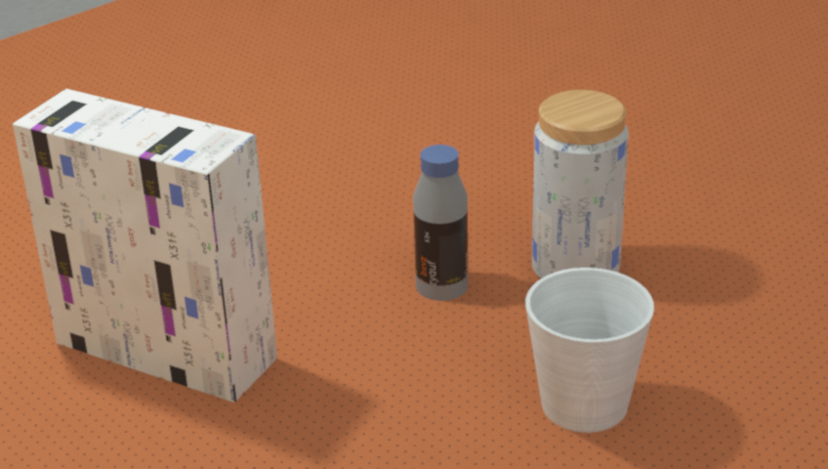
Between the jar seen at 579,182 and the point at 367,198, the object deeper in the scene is the point at 367,198.
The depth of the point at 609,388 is 1.02 m.
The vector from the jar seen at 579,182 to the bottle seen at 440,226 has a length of 0.11 m.
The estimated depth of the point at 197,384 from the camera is 1.09 m.
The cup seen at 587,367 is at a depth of 1.00 m.
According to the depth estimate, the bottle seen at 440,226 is 1.15 m from the camera.
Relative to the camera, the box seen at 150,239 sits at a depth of 1.03 m.
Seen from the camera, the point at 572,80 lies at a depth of 1.51 m.
